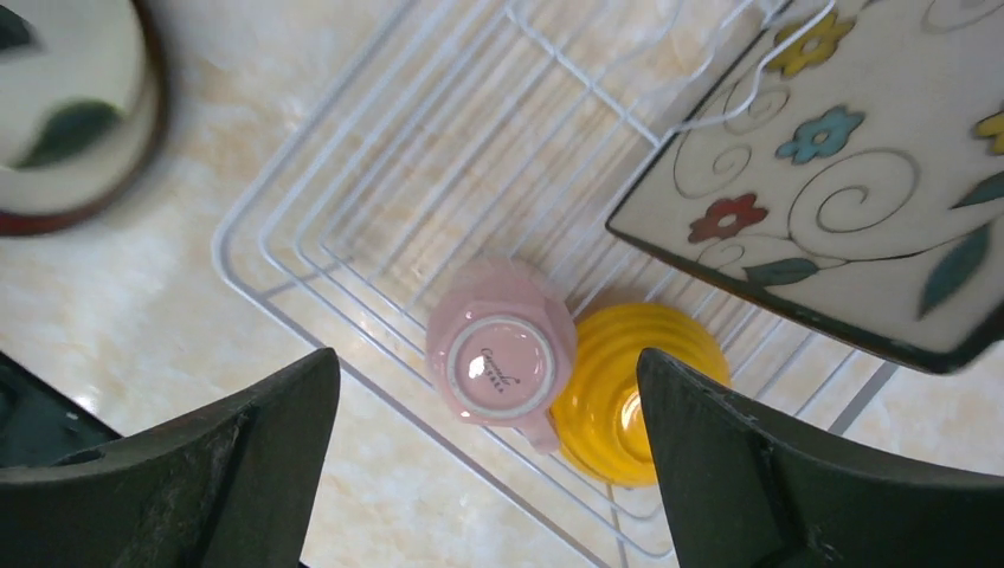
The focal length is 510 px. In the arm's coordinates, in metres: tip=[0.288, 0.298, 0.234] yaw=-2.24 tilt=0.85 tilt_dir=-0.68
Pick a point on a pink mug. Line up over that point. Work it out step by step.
Pink mug: at (497, 355)
Where the gripper would land: (488, 330)
Gap right in the picture ≈ 0.004 m
Gap up in the picture ≈ -0.012 m
Picture right, in the arm's axes = (cos(yaw), sin(yaw)) = (cos(-2.24), sin(-2.24)) = (-0.620, -0.784)
Picture up, in the arm's axes = (-sin(yaw), cos(yaw)) = (0.784, -0.620)
Move = gap right × picture right + gap up × picture up = 0.004 × (-0.620, -0.784) + (-0.012) × (0.784, -0.620) = (-0.012, 0.004) m
New position = tip + move = (0.288, 0.298) + (-0.012, 0.004) = (0.276, 0.302) m
Distance to move = √((-0.012)² + 0.004²) = 0.013 m
Lined up already (within 0.02 m)? 0.013 < 0.02, so yes
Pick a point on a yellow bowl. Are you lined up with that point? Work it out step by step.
Yellow bowl: at (606, 385)
Where the gripper would land: (488, 330)
Gap right in the picture ≈ 0.070 m
Gap up in the picture ≈ -0.040 m
Picture right, in the arm's axes = (cos(yaw), sin(yaw)) = (cos(-2.24), sin(-2.24)) = (-0.620, -0.784)
Picture up, in the arm's axes = (-sin(yaw), cos(yaw)) = (0.784, -0.620)
Move = gap right × picture right + gap up × picture up = 0.070 × (-0.620, -0.784) + (-0.040) × (0.784, -0.620) = (-0.075, -0.030) m
New position = tip + move = (0.288, 0.298) + (-0.075, -0.030) = (0.213, 0.268) m
Distance to move = √((-0.075)² + (-0.030)²) = 0.081 m
Lined up (within 0.02 m)? 0.081 ≥ 0.02, so no
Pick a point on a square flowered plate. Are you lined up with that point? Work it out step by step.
Square flowered plate: at (853, 178)
Where the gripper would land: (488, 330)
Gap right in the picture ≈ 0.155 m
Gap up in the picture ≈ 0.067 m
Picture right, in the arm's axes = (cos(yaw), sin(yaw)) = (cos(-2.24), sin(-2.24)) = (-0.620, -0.784)
Picture up, in the arm's axes = (-sin(yaw), cos(yaw)) = (0.784, -0.620)
Move = gap right × picture right + gap up × picture up = 0.155 × (-0.620, -0.784) + 0.067 × (0.784, -0.620) = (-0.044, -0.163) m
New position = tip + move = (0.288, 0.298) + (-0.044, -0.163) = (0.244, 0.135) m
Distance to move = √((-0.044)² + (-0.163)²) = 0.169 m
Lined up (within 0.02 m)? 0.169 ≥ 0.02, so no
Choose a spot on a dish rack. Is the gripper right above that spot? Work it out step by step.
Dish rack: at (355, 201)
Where the gripper would land: (488, 330)
Gap right in the picture ≈ -0.092 m
Gap up in the picture ≈ 0.074 m
Picture right, in the arm's axes = (cos(yaw), sin(yaw)) = (cos(-2.24), sin(-2.24)) = (-0.620, -0.784)
Picture up, in the arm's axes = (-sin(yaw), cos(yaw)) = (0.784, -0.620)
Move = gap right × picture right + gap up × picture up = -0.092 × (-0.620, -0.784) + 0.074 × (0.784, -0.620) = (0.115, 0.026) m
New position = tip + move = (0.288, 0.298) + (0.115, 0.026) = (0.403, 0.324) m
Distance to move = √(0.115² + 0.026²) = 0.118 m
Lined up (within 0.02 m)? 0.118 ≥ 0.02, so no
